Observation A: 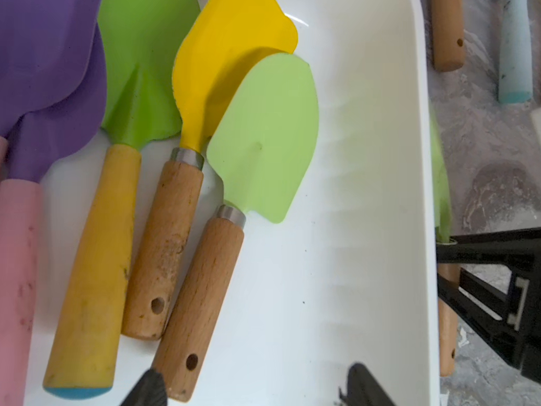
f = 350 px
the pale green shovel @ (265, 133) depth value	7.7 inches
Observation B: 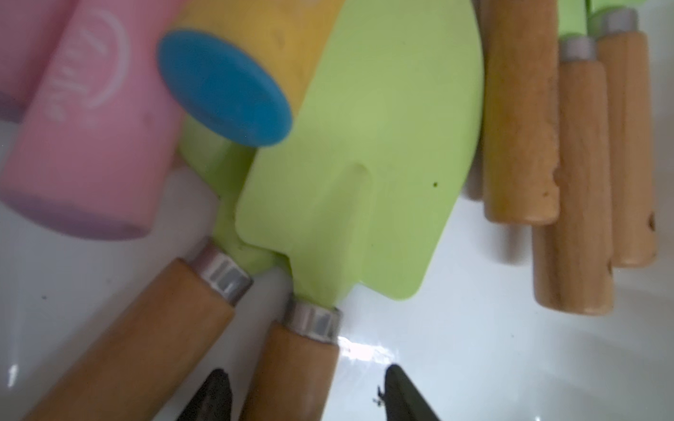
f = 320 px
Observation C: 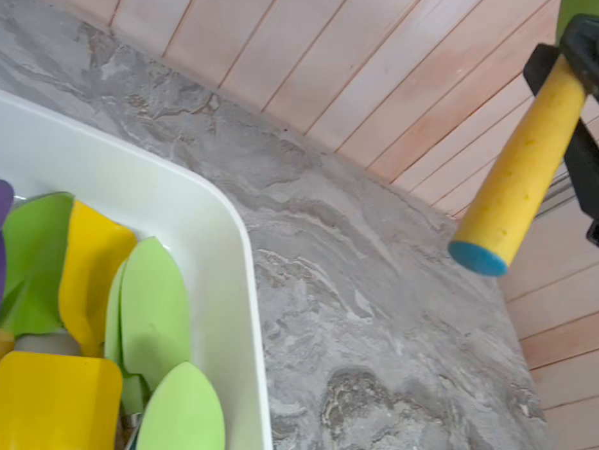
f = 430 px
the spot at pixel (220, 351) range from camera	11.8 inches
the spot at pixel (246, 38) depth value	20.6 inches
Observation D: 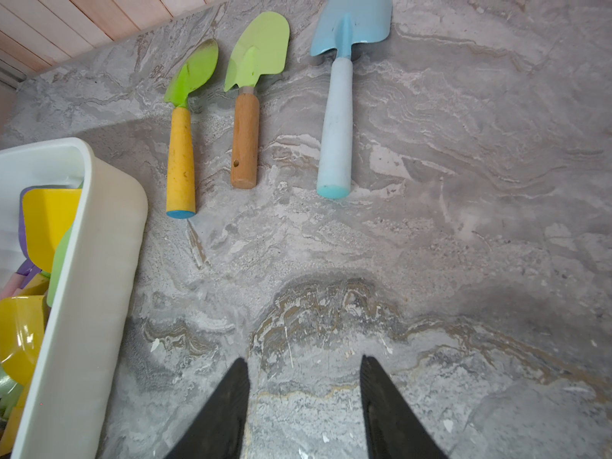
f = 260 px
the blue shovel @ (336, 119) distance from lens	7.4 inches
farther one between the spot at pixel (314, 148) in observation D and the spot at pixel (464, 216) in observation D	The spot at pixel (314, 148) in observation D
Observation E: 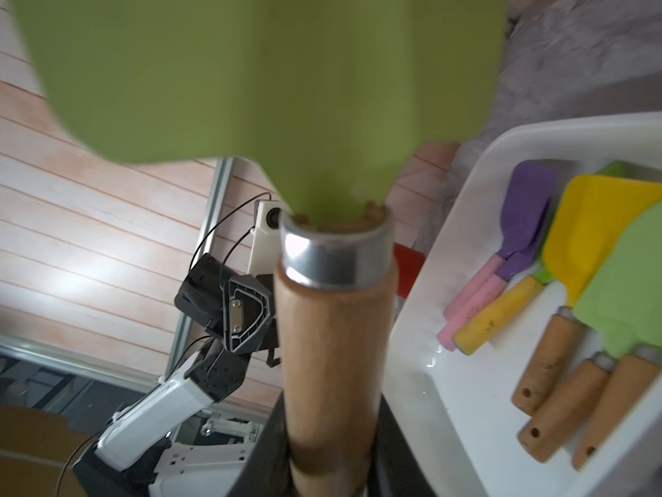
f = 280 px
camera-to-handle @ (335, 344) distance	2.1 inches
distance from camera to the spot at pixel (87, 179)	23.8 inches
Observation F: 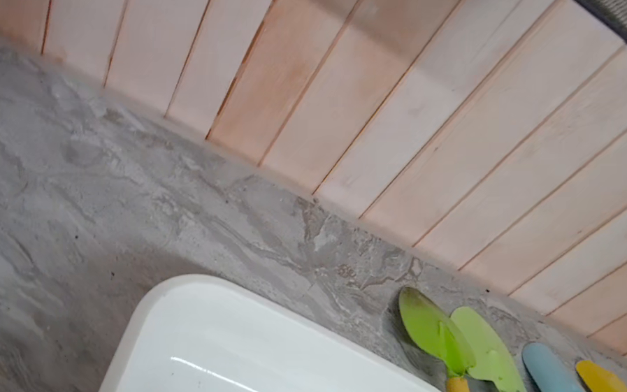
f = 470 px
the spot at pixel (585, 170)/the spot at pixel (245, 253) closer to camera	The spot at pixel (245, 253)
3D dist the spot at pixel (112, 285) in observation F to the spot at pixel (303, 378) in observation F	5.7 inches
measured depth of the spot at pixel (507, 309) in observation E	10.6 inches
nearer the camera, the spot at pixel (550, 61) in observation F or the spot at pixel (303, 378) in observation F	The spot at pixel (303, 378) in observation F
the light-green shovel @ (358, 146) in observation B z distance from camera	3.4 inches
